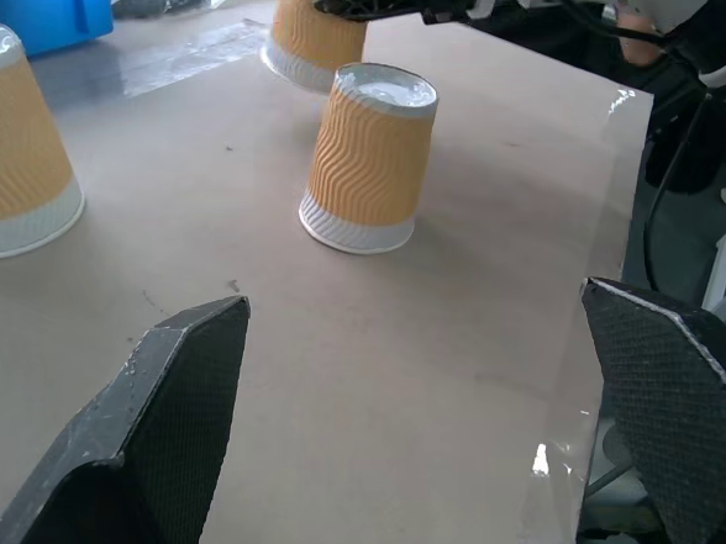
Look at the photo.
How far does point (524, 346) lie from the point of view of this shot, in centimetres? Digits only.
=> 25.2
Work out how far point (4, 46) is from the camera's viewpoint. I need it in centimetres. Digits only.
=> 20.1
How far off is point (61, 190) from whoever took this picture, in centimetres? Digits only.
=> 23.6
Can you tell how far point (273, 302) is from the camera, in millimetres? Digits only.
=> 239
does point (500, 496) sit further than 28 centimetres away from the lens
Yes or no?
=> No.
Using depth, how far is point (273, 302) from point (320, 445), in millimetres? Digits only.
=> 78
